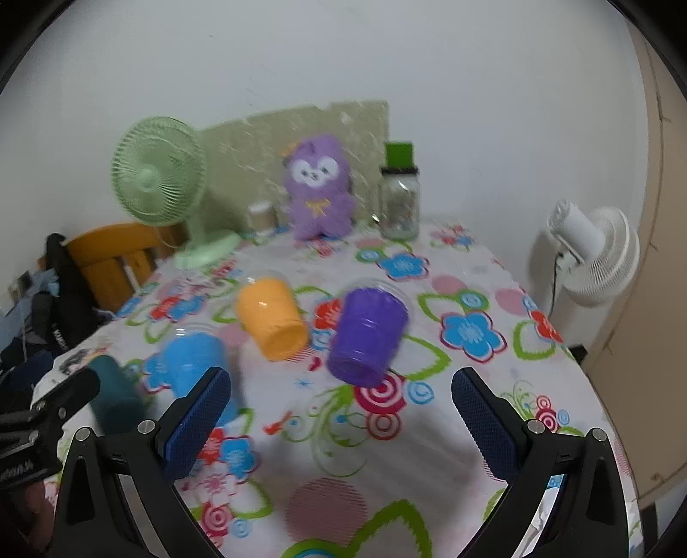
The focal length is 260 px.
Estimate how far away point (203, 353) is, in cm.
20.7
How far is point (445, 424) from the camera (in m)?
0.191
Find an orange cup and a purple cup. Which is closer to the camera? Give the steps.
Orange cup: pixel (273, 318), depth ~ 25.0 cm
Purple cup: pixel (367, 337), depth ~ 21.6 cm
Comparison: 21.6 < 25.0
Answer: purple cup
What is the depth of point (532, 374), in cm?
21.1
